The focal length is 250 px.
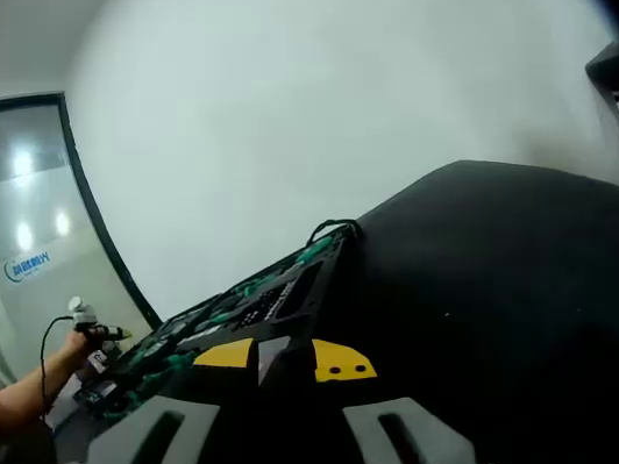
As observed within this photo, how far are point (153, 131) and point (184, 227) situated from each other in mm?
348

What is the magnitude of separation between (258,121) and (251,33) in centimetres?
26.4

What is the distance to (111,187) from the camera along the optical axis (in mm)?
781

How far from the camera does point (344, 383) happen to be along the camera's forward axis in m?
0.076

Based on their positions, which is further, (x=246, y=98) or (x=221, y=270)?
(x=221, y=270)

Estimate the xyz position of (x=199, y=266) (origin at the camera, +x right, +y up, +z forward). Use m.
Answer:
(-0.362, -0.117, 0.750)

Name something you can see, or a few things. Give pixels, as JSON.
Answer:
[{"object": "dark tabletop", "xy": [499, 299]}]

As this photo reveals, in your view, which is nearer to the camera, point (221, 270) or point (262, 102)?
point (262, 102)

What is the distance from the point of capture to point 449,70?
40.0 cm

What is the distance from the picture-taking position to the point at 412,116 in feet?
1.527

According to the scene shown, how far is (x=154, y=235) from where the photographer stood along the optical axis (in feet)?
2.533

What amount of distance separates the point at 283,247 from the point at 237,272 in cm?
18.1

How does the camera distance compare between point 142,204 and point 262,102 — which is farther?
point 142,204

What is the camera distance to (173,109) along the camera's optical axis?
0.603 metres

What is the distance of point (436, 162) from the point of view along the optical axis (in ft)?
1.581

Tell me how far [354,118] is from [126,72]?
891 mm

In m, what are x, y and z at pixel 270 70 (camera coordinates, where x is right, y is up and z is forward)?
(-0.087, 0.399, 0.505)

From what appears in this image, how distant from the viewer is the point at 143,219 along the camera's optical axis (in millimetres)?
766
